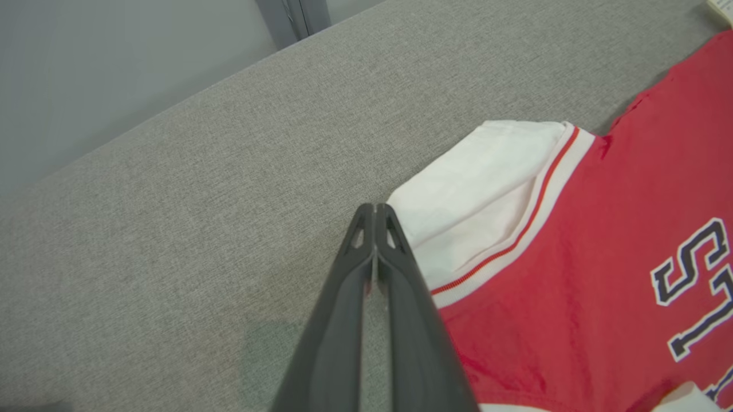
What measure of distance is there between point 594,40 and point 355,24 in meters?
0.19

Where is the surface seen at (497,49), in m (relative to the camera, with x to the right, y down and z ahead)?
(0.099, -0.112, 0.208)

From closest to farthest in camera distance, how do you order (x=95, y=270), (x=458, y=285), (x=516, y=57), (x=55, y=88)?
(x=458, y=285)
(x=95, y=270)
(x=516, y=57)
(x=55, y=88)

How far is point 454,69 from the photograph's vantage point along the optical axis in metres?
0.20

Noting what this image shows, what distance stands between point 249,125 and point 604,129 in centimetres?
24.5

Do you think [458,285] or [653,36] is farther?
[653,36]

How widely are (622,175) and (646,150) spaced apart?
1.10 inches

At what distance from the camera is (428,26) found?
0.734 feet

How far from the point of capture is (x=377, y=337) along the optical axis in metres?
0.15

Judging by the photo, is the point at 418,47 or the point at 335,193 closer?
the point at 335,193

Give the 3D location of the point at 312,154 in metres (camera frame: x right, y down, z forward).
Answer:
(-0.035, -0.029, 0.186)

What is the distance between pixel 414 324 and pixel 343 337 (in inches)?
0.66

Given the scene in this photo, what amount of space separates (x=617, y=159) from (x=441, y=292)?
5.69 inches

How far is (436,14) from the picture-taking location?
0.752 ft

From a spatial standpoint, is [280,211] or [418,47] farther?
[418,47]

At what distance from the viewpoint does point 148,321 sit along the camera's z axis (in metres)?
0.16

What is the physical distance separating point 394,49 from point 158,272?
0.736ft

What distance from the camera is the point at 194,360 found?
15.2 cm

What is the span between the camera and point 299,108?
201 mm

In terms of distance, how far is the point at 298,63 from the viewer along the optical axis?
22.0 centimetres

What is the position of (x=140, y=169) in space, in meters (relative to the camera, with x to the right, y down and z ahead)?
(-0.159, -0.020, 0.193)

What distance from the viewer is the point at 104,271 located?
16.8 cm

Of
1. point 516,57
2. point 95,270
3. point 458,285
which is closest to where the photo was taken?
point 458,285
